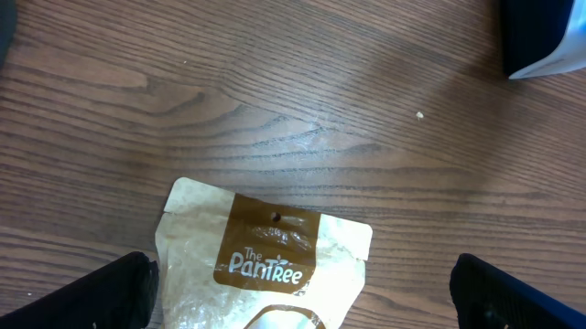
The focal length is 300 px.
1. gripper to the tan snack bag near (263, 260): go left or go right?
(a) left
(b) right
a
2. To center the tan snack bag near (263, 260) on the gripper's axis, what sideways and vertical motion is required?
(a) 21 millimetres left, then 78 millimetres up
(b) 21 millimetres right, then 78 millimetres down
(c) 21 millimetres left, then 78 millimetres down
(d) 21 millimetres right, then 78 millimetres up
c
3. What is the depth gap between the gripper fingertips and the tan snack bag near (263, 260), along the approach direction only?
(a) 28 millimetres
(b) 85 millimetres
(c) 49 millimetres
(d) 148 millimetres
b
